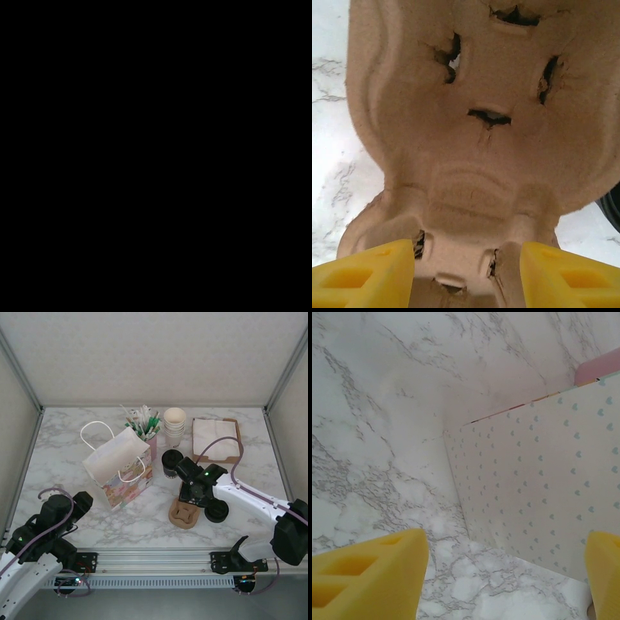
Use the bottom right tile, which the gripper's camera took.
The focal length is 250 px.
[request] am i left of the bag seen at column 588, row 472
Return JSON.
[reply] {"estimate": true}
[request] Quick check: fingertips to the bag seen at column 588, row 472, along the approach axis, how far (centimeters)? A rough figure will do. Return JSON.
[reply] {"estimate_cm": 4}
